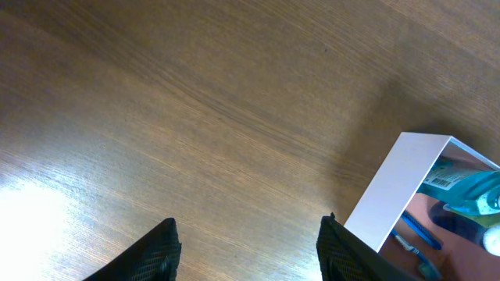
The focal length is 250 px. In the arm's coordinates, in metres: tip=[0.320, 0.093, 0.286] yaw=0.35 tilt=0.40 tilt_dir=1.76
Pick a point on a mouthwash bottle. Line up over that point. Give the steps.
Mouthwash bottle: at (461, 186)
Going straight down, the gripper lands at: (237, 151)
Gap right in the picture ≈ 0.273 m
Gap up in the picture ≈ -0.030 m
Picture right, in the arm's axes = (cos(yaw), sin(yaw)) = (cos(0.35), sin(0.35)) = (0.939, 0.343)
Picture up, in the arm's axes = (-sin(yaw), cos(yaw)) = (-0.343, 0.939)
Move = gap right × picture right + gap up × picture up = 0.273 × (0.939, 0.343) + (-0.030) × (-0.343, 0.939) = (0.267, 0.065) m
Goal = tip + move = (0.320, 0.093) + (0.267, 0.065) = (0.587, 0.158) m
Distance to move = √(0.267² + 0.065²) = 0.275 m
Already lined up (within 0.02 m)? 0.275 ≥ 0.02, so no
